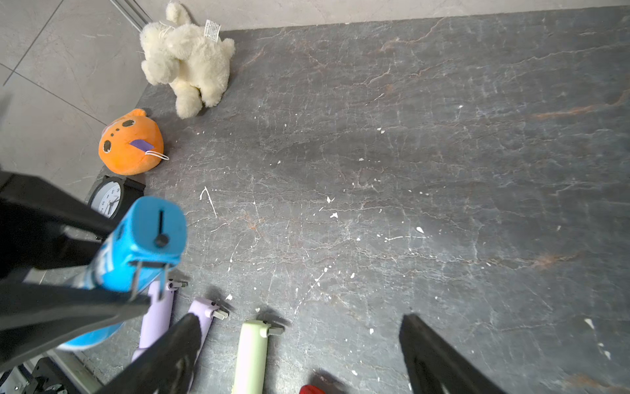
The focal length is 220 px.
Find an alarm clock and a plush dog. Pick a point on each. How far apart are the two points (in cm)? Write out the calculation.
Alarm clock: pixel (115, 194), depth: about 44.0 cm
Plush dog: pixel (187, 62), depth: about 41.6 cm
Difference across the image: about 28.1 cm
Depth difference = 44.0 - 41.6 = 2.4 cm
Total distance = sqrt(difference across the image^2 + depth difference^2) = sqrt(28.1^2 + 2.4^2) = 28.2 cm
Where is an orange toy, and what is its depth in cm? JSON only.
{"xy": [132, 144], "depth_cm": 39.7}
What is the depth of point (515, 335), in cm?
22.2
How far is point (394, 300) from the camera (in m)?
0.26
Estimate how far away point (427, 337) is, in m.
0.08
